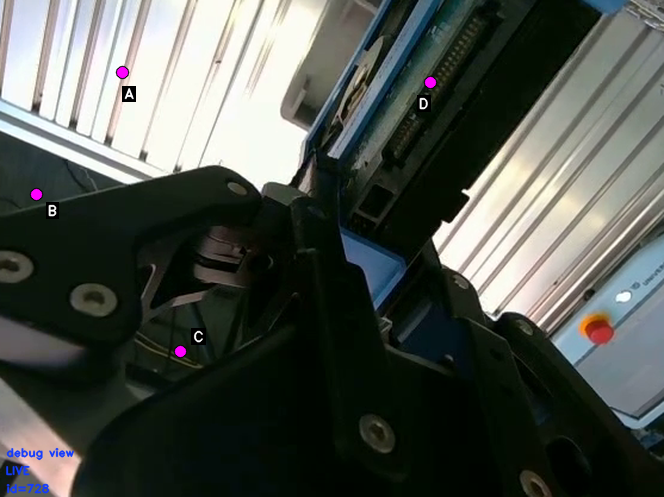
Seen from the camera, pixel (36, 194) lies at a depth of 1502 mm.
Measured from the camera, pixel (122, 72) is 476 mm away.
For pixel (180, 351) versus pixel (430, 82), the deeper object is pixel (180, 351).
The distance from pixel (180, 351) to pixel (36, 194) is 730 mm.
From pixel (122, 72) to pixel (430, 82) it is 452 mm.
